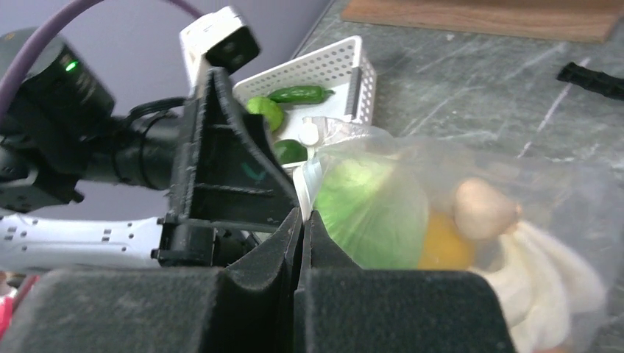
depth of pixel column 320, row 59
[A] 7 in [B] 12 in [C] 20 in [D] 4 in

C

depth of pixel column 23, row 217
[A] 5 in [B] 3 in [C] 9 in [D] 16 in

D

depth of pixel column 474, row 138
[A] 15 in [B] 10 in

A

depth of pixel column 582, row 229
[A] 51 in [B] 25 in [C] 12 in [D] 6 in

C

